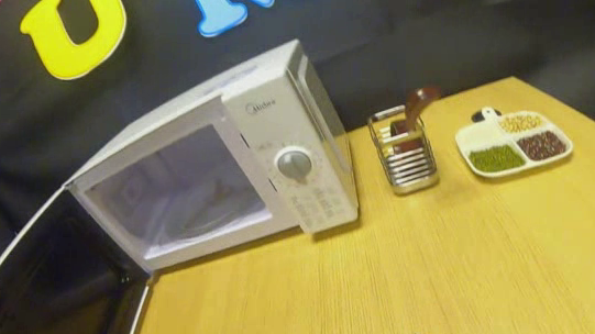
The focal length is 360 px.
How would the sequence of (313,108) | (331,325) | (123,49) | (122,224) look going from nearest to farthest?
(331,325), (313,108), (122,224), (123,49)

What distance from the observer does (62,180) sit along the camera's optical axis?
841 millimetres

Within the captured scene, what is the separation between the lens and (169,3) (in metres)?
0.663

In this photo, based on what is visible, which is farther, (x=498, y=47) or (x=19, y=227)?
(x=19, y=227)

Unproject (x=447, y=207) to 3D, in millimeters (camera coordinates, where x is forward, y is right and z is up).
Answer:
(417, 190, -55)

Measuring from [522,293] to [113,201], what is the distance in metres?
0.589

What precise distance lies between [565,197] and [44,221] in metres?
0.679

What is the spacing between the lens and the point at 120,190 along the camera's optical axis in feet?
1.764

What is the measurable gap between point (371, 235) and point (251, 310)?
0.189 meters

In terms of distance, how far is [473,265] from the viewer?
1.044ft

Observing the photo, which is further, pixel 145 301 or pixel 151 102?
pixel 151 102

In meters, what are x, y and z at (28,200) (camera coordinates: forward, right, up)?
(0.831, -0.813, -0.080)

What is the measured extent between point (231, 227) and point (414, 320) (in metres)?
0.321

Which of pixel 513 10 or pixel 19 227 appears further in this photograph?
pixel 19 227

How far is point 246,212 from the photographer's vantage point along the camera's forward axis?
21.43 inches

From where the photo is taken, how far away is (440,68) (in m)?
0.691

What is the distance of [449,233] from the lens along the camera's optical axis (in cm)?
37.5

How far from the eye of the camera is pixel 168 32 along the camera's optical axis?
69.3cm

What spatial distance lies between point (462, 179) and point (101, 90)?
2.608 ft

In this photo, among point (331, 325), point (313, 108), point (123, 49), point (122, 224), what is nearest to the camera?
point (331, 325)

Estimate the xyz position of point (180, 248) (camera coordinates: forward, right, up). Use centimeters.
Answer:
(54.4, -19.4, -14.8)

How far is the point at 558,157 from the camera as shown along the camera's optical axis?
377mm

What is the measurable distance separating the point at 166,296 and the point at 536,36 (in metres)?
0.947
